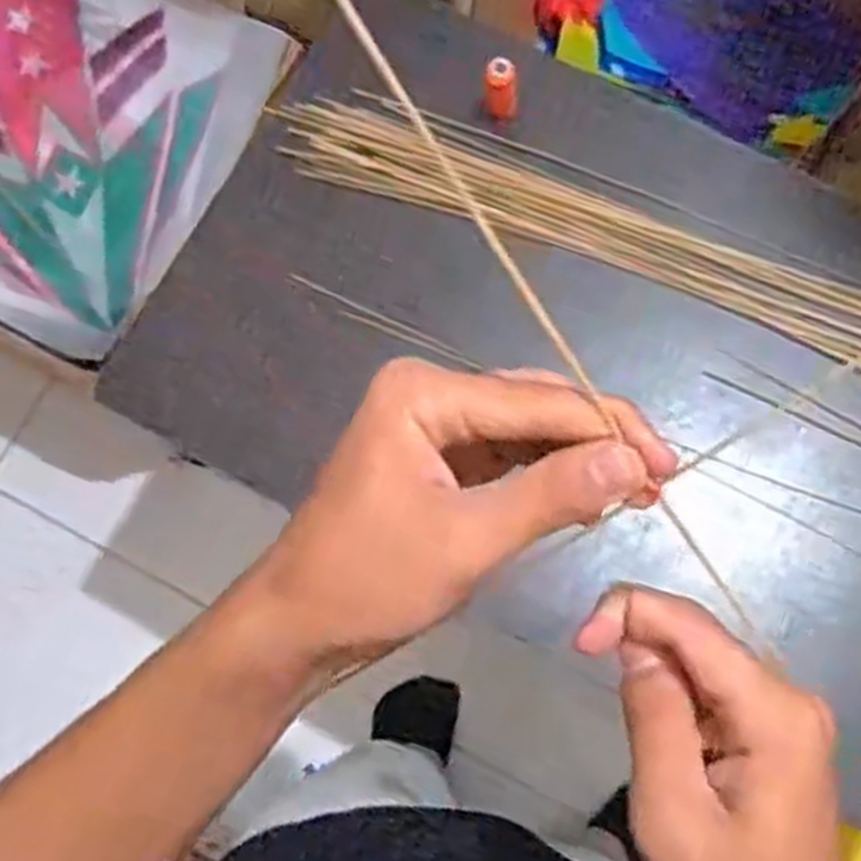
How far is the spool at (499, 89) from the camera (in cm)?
73.9
